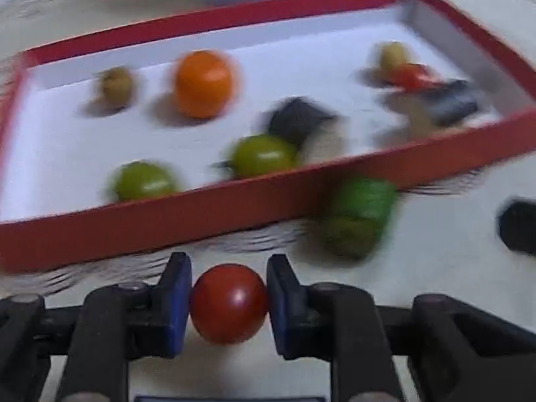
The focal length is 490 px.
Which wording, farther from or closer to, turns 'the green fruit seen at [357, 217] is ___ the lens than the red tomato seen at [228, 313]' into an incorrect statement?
closer to
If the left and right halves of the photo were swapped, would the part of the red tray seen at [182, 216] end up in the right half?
yes
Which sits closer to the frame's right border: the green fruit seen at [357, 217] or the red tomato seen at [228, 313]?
the green fruit
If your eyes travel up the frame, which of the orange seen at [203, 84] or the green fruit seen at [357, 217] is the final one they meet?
the orange
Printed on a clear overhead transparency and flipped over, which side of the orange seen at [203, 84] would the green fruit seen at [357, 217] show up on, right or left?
left
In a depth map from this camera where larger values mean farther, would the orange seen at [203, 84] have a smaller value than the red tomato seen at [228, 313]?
no
